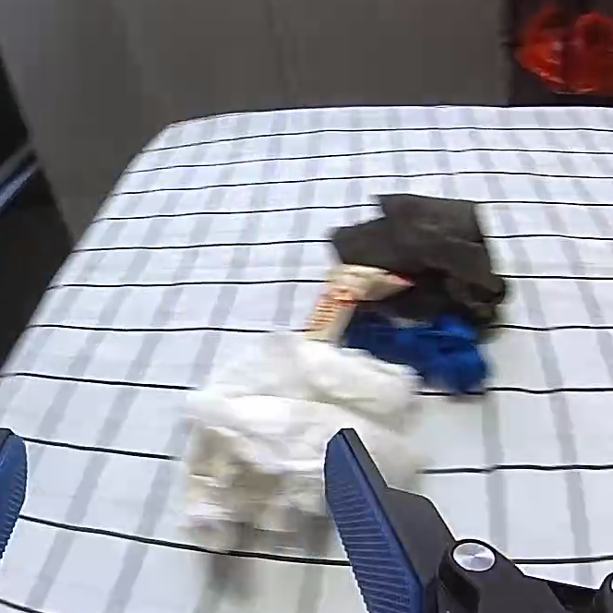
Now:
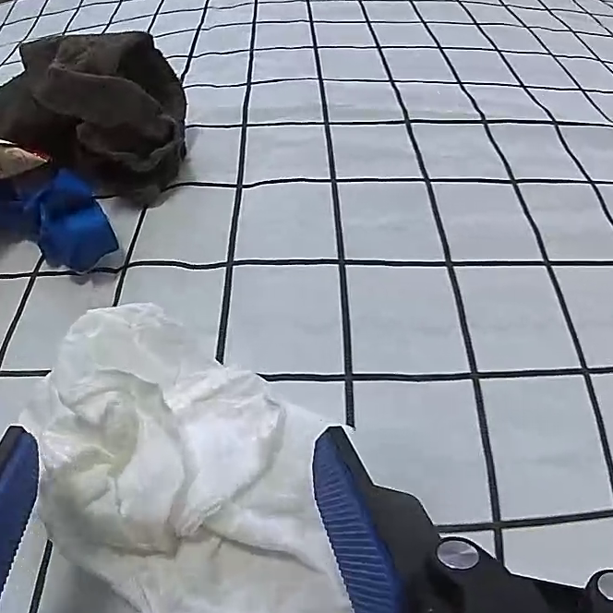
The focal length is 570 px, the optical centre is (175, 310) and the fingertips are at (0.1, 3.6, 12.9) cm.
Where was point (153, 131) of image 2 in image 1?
[491, 286]
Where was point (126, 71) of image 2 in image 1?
[477, 237]
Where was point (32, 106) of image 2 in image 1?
[397, 252]
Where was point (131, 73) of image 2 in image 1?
[478, 238]
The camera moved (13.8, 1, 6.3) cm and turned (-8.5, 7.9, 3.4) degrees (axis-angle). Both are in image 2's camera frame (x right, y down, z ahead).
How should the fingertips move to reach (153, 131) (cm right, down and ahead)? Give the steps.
In image 1: (491, 286)
Lens distortion: too large to triangulate
Depth ≈ 21.9 cm
Right of the camera ≈ -0.9 cm
Down from the camera ≈ -7.1 cm
Offset = (right, down, depth) − fingertips = (-0.9, -7.1, 21.9) − (0.1, 3.6, 12.9) = (-1.0, -10.7, 9.0) cm
If I closed now, would that point be between the fingertips? no
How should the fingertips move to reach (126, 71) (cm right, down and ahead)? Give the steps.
In image 1: (477, 237)
Lens distortion: too large to triangulate
Depth ≈ 22.0 cm
Right of the camera ≈ -2.0 cm
Down from the camera ≈ -9.9 cm
Offset = (right, down, depth) − fingertips = (-2.0, -9.9, 22.0) − (0.1, 3.6, 12.9) = (-2.1, -13.5, 9.1) cm
If I closed now, would that point be between the fingertips? no
